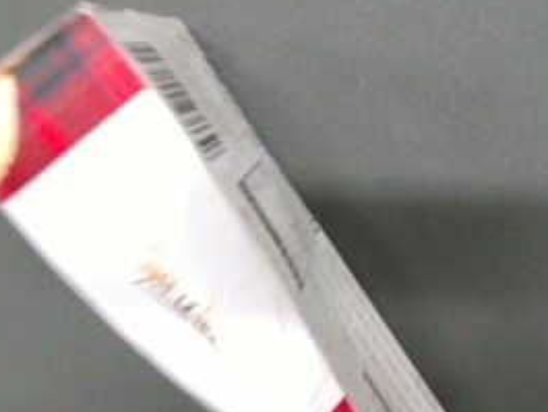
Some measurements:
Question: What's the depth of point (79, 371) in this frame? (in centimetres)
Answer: 26.8

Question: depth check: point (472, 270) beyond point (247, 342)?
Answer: Yes

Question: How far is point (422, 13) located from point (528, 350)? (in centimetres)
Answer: 10.7

